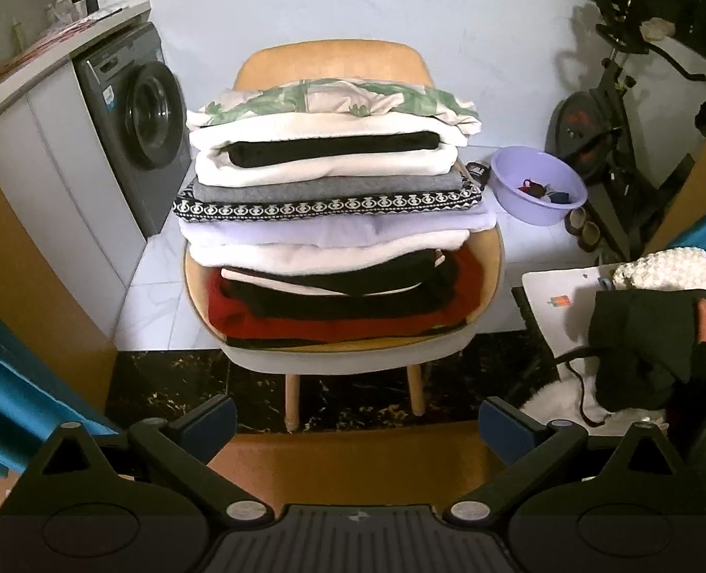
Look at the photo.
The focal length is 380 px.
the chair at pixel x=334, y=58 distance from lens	66 cm.
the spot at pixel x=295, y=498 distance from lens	82 cm.
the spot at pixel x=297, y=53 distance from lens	66 cm.
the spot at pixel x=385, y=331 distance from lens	60 cm.
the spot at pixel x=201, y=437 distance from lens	10 cm.
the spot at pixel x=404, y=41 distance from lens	135 cm.
